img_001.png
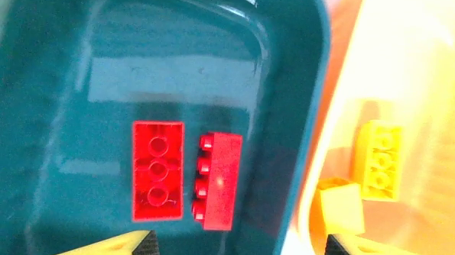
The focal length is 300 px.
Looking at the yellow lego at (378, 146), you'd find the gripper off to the left in this shot.
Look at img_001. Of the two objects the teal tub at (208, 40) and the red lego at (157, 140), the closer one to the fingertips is the red lego.
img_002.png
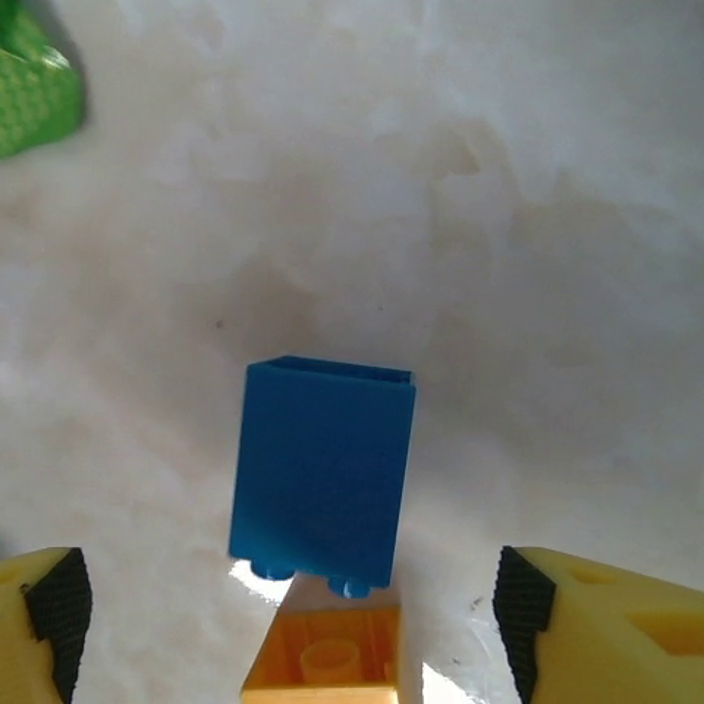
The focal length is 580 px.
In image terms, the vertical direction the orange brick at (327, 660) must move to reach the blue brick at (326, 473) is up.
